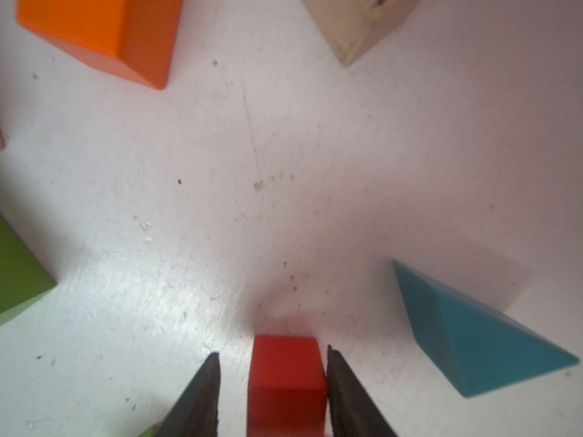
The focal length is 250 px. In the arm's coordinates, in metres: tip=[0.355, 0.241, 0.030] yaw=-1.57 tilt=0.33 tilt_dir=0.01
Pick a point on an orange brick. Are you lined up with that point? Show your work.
Orange brick: at (97, 34)
Spot straight below the gripper: (279, 366)
Gap right in the picture: about -0.053 m
Gap up in the picture: about 0.103 m
Picture right, in the arm's axes = (cos(yaw), sin(yaw)) = (cos(-1.57), sin(-1.57)) = (0.001, -1.000)
Picture up, in the arm's axes = (-sin(yaw), cos(yaw)) = (1.000, 0.001)
Move = gap right * picture right + gap up * picture up = -0.053 * (0.001, -1.000) + 0.103 * (1.000, 0.001) = (0.103, 0.053) m
New position = tip + move = (0.355, 0.241) + (0.103, 0.053) = (0.458, 0.294) m
Length of the move = sqrt(0.103^2 + 0.053^2) = 0.116 m
Lined up (within 0.02 m)? 0.116 >= 0.02, so no
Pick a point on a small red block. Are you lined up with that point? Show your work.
Small red block: at (284, 370)
Spot straight below the gripper: (279, 366)
Gap right in the picture: about 0.002 m
Gap up in the picture: about 0.005 m
Picture right, in the arm's axes = (cos(yaw), sin(yaw)) = (cos(-1.57), sin(-1.57)) = (0.001, -1.000)
Picture up, in the arm's axes = (-sin(yaw), cos(yaw)) = (1.000, 0.001)
Move = gap right * picture right + gap up * picture up = 0.002 * (0.001, -1.000) + 0.005 * (1.000, 0.001) = (0.005, -0.002) m
New position = tip + move = (0.355, 0.241) + (0.005, -0.002) = (0.360, 0.239) m
Length of the move = sqrt(0.005^2 + (-0.002)^2) = 0.005 m
Lined up (within 0.02 m)? 0.005 < 0.02, so yes
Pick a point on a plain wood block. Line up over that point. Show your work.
Plain wood block: at (356, 26)
Spot straight below the gripper: (279, 366)
Gap right in the picture: about 0.022 m
Gap up in the picture: about 0.108 m
Picture right, in the arm's axes = (cos(yaw), sin(yaw)) = (cos(-1.57), sin(-1.57)) = (0.001, -1.000)
Picture up, in the arm's axes = (-sin(yaw), cos(yaw)) = (1.000, 0.001)
Move = gap right * picture right + gap up * picture up = 0.022 * (0.001, -1.000) + 0.108 * (1.000, 0.001) = (0.108, -0.022) m
New position = tip + move = (0.355, 0.241) + (0.108, -0.022) = (0.463, 0.219) m
Length of the move = sqrt(0.108^2 + (-0.022)^2) = 0.110 m
Lined up already (within 0.02 m)? 0.110 >= 0.02, so no
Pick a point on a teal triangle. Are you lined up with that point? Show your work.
Teal triangle: at (473, 340)
Spot straight below the gripper: (279, 366)
Gap right in the picture: about 0.064 m
Gap up in the picture: about 0.017 m
Picture right, in the arm's axes = (cos(yaw), sin(yaw)) = (cos(-1.57), sin(-1.57)) = (0.001, -1.000)
Picture up, in the arm's axes = (-sin(yaw), cos(yaw)) = (1.000, 0.001)
Move = gap right * picture right + gap up * picture up = 0.064 * (0.001, -1.000) + 0.017 * (1.000, 0.001) = (0.017, -0.064) m
New position = tip + move = (0.355, 0.241) + (0.017, -0.064) = (0.372, 0.177) m
Length of the move = sqrt(0.017^2 + (-0.064)^2) = 0.066 m
Lined up (within 0.02 m)? 0.066 >= 0.02, so no
